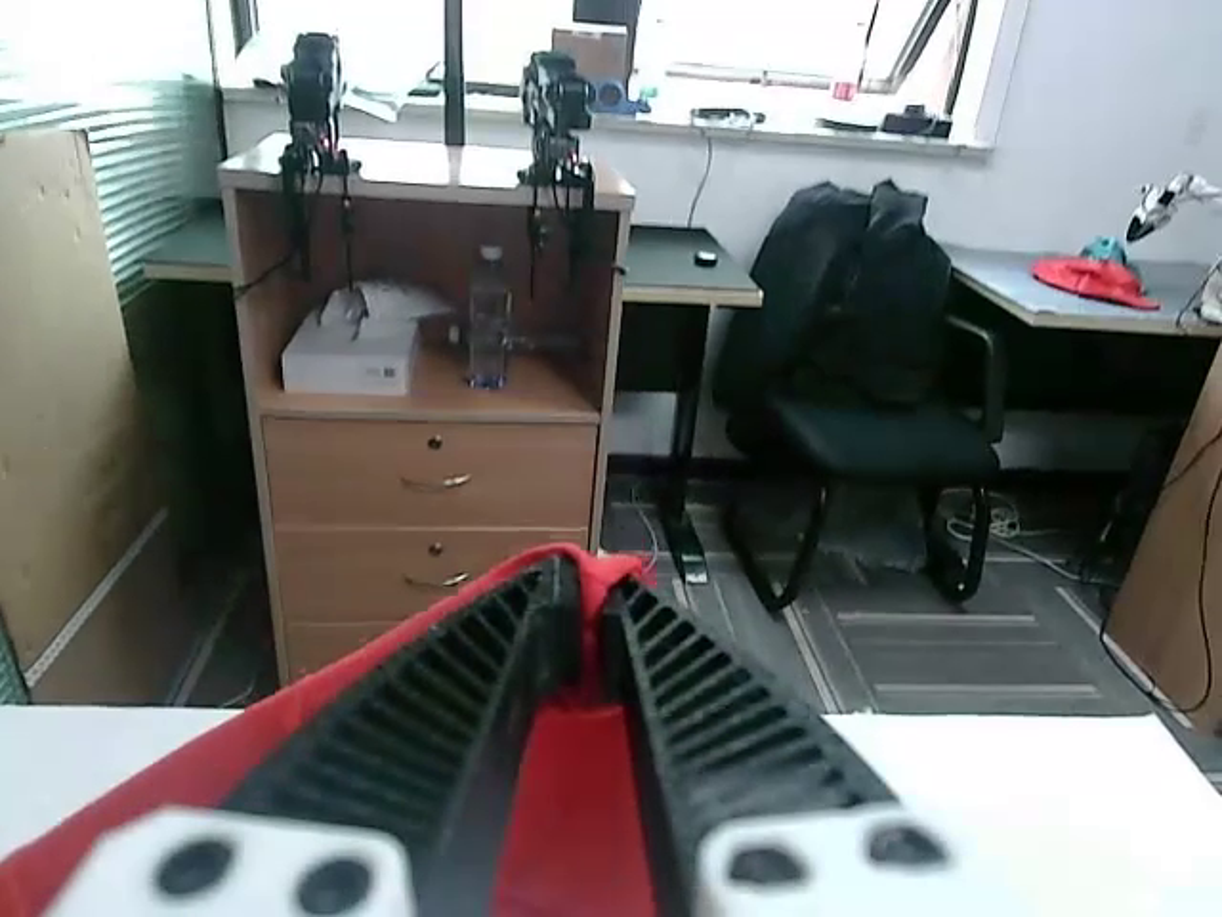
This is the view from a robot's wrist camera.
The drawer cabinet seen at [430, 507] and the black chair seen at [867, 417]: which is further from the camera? black chair
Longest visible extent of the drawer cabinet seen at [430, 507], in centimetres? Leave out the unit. 53
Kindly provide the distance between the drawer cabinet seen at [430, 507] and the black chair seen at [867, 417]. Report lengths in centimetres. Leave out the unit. 107
